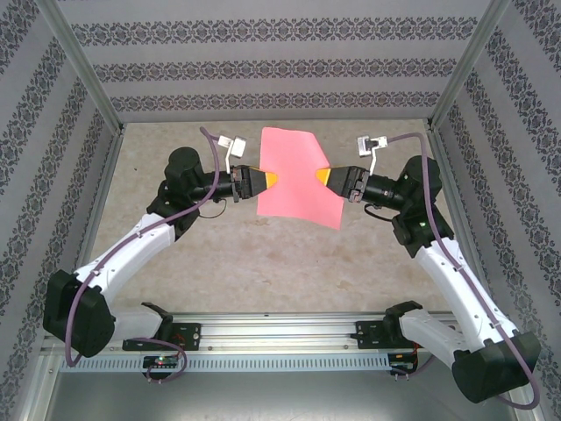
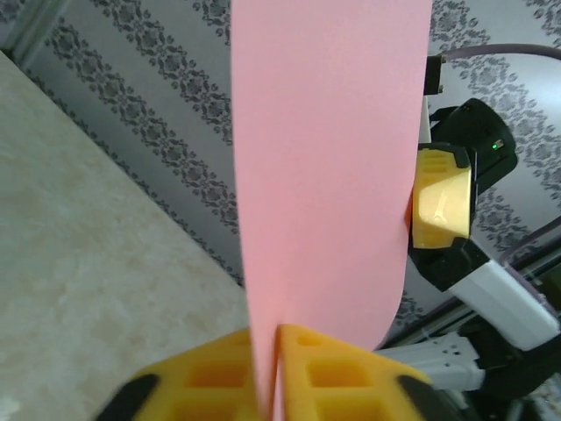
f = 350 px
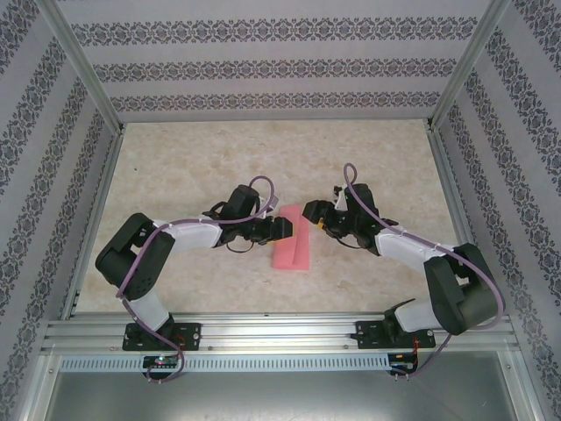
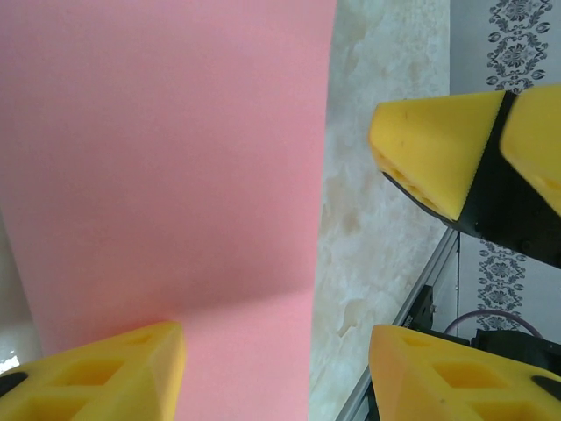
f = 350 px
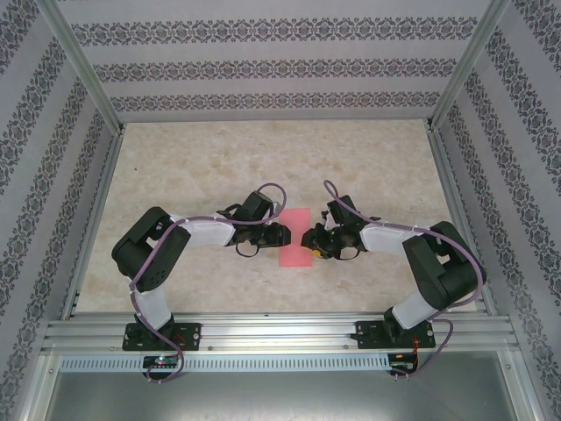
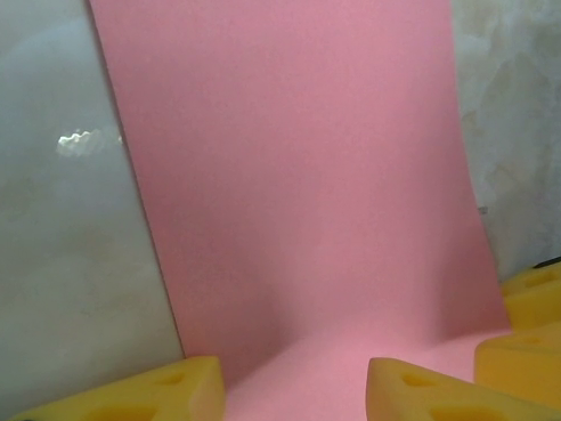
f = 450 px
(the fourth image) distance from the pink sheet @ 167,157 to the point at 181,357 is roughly 6.0cm
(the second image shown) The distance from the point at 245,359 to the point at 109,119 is 74.5cm.
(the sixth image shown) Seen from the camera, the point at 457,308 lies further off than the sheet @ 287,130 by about 4.6cm.
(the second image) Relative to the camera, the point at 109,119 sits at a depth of 70.0cm.
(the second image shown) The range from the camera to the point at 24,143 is 52.3cm.
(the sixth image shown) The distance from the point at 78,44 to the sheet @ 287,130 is 4.3cm.
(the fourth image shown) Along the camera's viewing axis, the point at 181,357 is 9.2cm out.
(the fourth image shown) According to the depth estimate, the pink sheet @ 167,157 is 10.9cm from the camera.
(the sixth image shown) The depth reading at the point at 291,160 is 9.8cm.
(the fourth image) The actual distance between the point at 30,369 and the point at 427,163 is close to 13.1cm.
